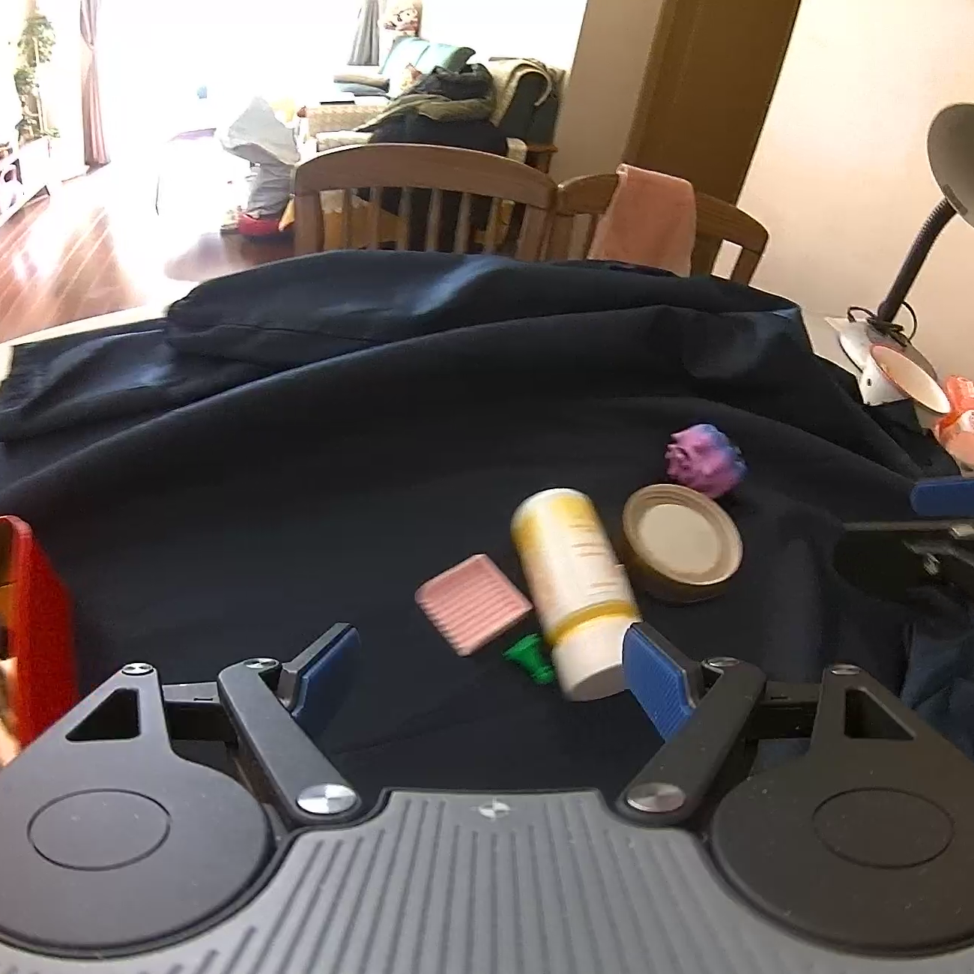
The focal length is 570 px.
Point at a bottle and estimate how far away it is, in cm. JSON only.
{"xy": [574, 585], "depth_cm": 26.4}
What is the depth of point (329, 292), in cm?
40.9
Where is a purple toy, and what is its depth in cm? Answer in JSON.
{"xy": [706, 459], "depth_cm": 34.3}
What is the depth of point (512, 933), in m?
0.04
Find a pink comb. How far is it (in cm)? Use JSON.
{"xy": [474, 604], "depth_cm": 28.8}
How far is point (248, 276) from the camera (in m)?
0.40
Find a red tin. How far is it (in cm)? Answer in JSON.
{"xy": [42, 600], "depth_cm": 20.8}
